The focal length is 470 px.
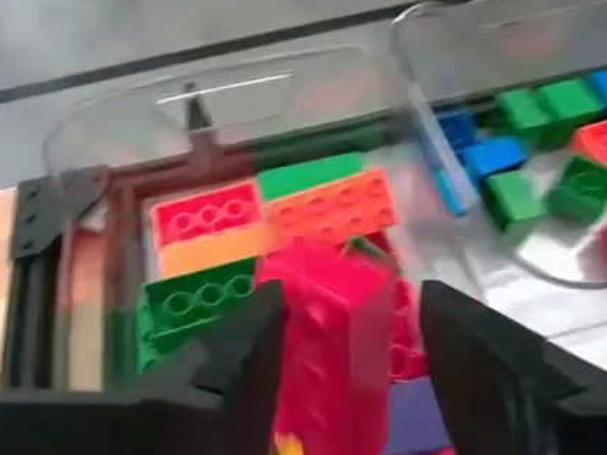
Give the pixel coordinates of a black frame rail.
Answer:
(33, 271)

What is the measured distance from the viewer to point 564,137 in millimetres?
307

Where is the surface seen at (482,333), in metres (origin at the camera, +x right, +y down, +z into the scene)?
(0.029, 0.017, 0.077)

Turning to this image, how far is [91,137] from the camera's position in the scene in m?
0.328

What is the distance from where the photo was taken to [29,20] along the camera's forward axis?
1.926 metres

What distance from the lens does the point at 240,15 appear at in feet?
5.996

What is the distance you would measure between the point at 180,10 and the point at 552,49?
72.33 inches

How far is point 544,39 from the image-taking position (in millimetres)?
355

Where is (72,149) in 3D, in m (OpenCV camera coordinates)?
(-0.164, -0.056, 0.327)

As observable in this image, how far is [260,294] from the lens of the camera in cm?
9.5

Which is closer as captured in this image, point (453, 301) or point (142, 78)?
point (453, 301)

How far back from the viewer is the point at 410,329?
0.648ft

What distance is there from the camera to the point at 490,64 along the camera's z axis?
0.345m

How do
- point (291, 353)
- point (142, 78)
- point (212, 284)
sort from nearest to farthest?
1. point (291, 353)
2. point (212, 284)
3. point (142, 78)

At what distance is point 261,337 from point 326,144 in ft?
0.816

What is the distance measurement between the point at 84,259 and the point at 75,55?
5.903ft

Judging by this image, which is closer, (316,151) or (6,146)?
(316,151)

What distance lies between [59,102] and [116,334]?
1.651 meters
